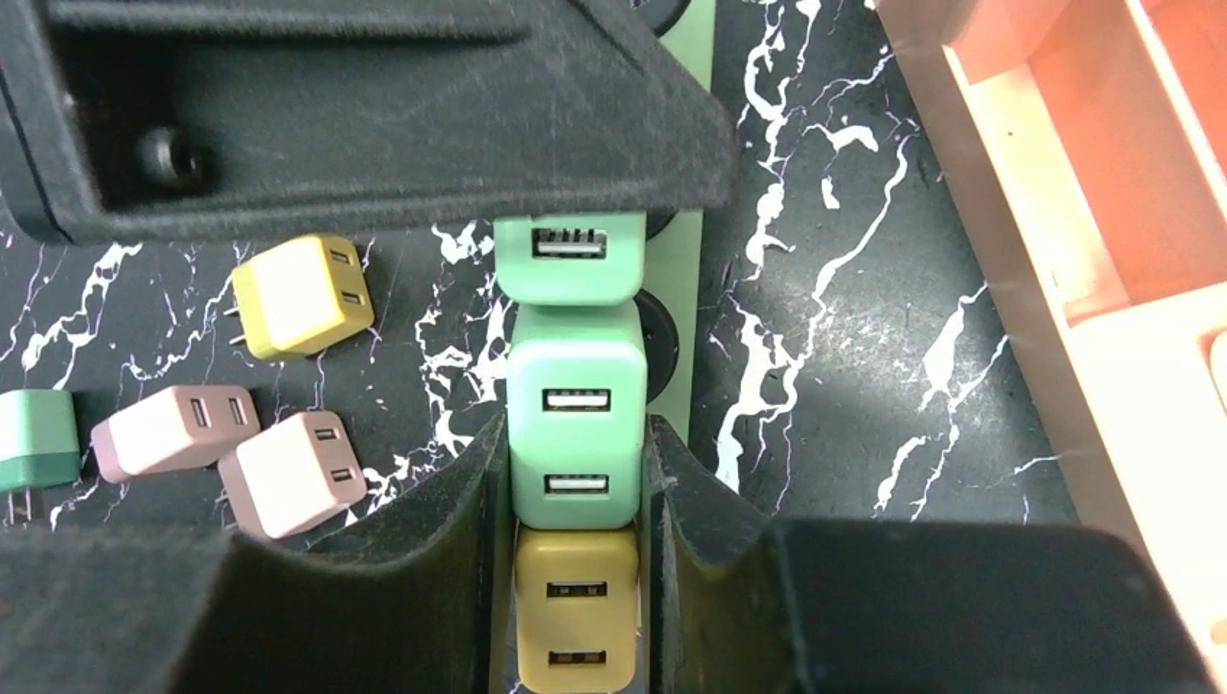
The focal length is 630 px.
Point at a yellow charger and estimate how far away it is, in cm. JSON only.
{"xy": [304, 310], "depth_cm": 24.3}
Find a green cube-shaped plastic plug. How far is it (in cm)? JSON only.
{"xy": [576, 362], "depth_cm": 11.3}
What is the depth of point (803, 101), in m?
0.22
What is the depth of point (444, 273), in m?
0.26
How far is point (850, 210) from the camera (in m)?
0.21
